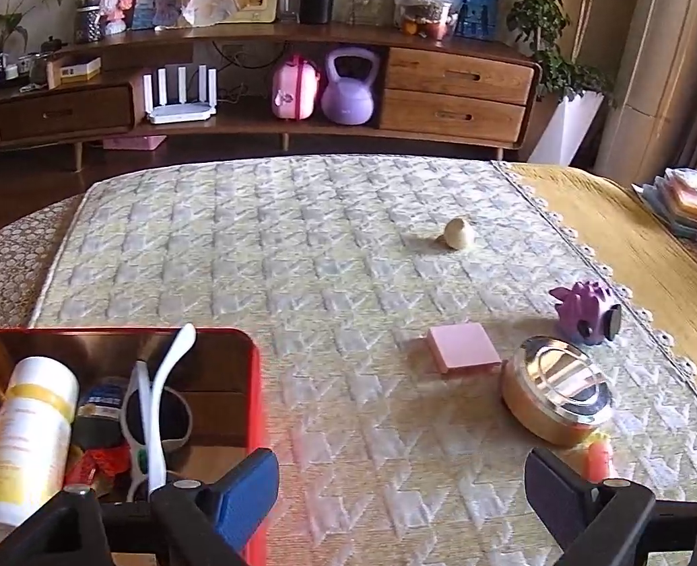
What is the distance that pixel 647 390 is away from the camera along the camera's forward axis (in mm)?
336

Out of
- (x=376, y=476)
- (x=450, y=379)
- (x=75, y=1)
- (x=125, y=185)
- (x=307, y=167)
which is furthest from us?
(x=75, y=1)

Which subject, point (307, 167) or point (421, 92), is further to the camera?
point (421, 92)

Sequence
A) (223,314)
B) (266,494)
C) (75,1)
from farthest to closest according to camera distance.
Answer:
(75,1) > (223,314) > (266,494)

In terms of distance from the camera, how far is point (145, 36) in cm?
153.7

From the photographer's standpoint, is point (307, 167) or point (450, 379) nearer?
point (450, 379)

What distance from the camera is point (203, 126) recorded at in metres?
1.660

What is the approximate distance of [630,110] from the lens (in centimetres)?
162.6

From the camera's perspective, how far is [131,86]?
1509 mm

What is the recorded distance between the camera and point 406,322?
38.2 cm

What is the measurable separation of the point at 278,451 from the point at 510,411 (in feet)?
0.504

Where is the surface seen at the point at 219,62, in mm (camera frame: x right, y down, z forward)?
(-507, -855, 1776)

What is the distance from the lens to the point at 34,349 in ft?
0.871

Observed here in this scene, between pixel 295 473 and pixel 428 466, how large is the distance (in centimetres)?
7.8

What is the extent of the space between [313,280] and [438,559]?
24.9 cm

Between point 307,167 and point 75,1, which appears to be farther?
point 75,1

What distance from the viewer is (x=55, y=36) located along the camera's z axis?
1.595 m

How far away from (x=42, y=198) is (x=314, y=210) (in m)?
1.472

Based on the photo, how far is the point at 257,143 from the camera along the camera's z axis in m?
1.847

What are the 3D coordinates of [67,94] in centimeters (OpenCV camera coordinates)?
(-98.8, -67.5, 147.9)

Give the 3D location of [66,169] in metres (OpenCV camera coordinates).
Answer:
(-1.084, -0.456, 1.685)

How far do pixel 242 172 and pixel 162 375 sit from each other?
0.361 m

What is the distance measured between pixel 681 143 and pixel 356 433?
6.200ft
